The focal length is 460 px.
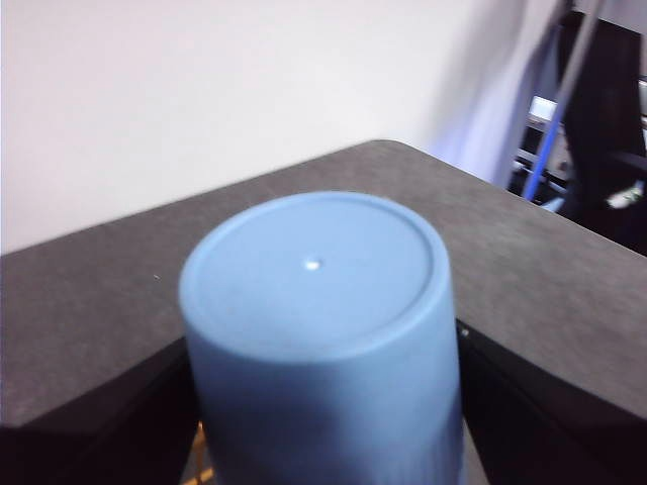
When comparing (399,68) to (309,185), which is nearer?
(309,185)

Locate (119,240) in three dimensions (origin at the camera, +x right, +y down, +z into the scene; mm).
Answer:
(-266, -3, 582)

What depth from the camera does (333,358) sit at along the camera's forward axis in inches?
3.03

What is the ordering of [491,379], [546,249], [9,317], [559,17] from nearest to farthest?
[491,379] < [9,317] < [546,249] < [559,17]

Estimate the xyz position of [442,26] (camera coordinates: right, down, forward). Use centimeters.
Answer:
(20.7, -40.3, 85.9)

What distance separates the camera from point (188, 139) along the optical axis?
62.5cm

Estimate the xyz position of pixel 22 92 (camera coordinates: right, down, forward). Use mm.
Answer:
(-311, -153, 465)

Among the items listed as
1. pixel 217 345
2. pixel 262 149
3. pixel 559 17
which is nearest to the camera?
pixel 217 345

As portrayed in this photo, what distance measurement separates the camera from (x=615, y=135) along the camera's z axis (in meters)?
1.27

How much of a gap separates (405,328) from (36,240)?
60.0cm

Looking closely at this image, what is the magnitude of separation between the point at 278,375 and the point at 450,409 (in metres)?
0.04

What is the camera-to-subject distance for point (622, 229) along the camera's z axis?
4.661 feet

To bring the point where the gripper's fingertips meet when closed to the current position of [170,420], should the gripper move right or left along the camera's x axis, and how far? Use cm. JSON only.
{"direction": "left", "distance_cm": 3.6}

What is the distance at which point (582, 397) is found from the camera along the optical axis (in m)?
0.09

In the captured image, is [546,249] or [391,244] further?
[546,249]

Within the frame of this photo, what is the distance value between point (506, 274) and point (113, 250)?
49.6 cm

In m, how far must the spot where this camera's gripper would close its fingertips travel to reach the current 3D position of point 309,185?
0.62

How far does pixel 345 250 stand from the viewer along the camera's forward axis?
0.10 metres

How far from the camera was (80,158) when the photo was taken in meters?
0.54

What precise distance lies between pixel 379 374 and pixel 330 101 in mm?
734

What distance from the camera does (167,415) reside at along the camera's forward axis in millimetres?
101

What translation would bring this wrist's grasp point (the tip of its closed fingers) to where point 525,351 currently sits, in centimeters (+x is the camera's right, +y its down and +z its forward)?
(20.5, 8.8, 35.5)

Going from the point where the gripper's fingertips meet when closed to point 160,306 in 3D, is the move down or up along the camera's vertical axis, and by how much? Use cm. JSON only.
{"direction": "down", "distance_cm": 4.2}

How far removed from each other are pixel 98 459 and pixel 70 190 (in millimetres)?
555

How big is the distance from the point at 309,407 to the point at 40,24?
1.700 feet

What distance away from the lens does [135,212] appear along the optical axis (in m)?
0.63

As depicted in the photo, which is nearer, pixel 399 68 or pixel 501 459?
pixel 501 459
